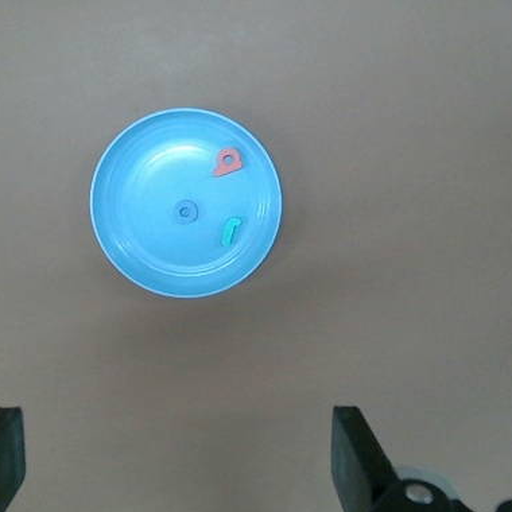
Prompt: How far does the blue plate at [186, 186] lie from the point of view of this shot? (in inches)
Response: ~21.9 inches

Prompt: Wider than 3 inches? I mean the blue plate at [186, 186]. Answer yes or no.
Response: yes

